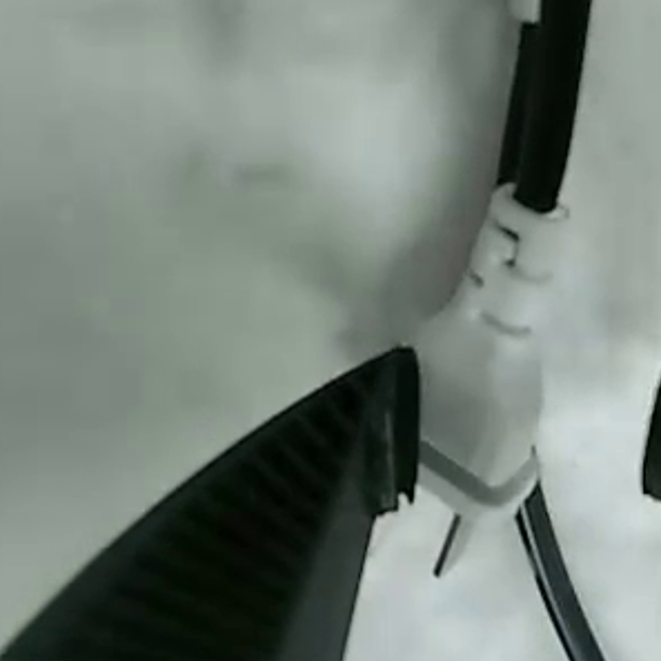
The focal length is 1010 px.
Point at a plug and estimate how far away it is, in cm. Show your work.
Position in the image: (477, 352)
Endpoints: (420, 372), (542, 385)
Apparent size = √((542 - 420)² + (385 - 372)²) = 123 px
Real size ≈ 1.5 cm
Distance from the camera = focal length · real size / apparent size = 1010 · 1.5 / 123 = 12.3 cm
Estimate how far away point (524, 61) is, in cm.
11.6
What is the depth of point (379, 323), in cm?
13.6
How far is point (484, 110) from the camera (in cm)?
12.1
